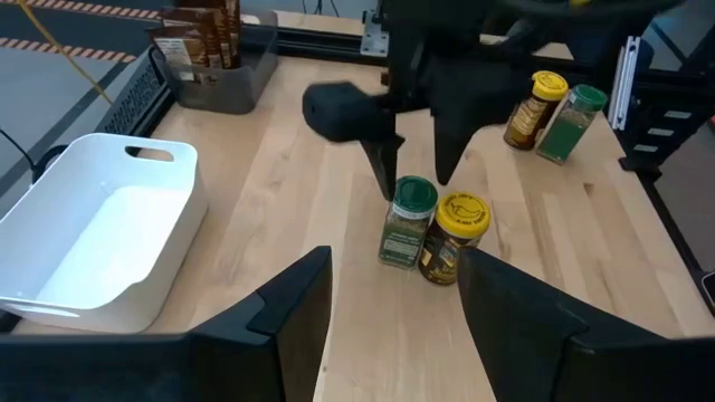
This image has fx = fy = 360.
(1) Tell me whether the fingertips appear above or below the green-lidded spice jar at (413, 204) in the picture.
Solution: In the picture, the fingertips are below the green-lidded spice jar at (413, 204).
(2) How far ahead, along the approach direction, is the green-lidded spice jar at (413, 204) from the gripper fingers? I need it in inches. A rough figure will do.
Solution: The green-lidded spice jar at (413, 204): 9 in.
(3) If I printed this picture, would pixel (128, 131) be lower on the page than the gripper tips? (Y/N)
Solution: N.
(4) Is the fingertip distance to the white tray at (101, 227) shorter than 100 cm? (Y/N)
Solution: Y
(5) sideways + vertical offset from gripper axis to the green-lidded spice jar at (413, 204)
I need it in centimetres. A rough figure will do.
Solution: You'd move 4 cm to the right and 6 cm down.
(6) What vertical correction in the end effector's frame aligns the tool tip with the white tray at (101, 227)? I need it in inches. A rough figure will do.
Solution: The up/down move of the end effector in its own frame that lines it up with the white tray at (101, 227) is 4 in down.
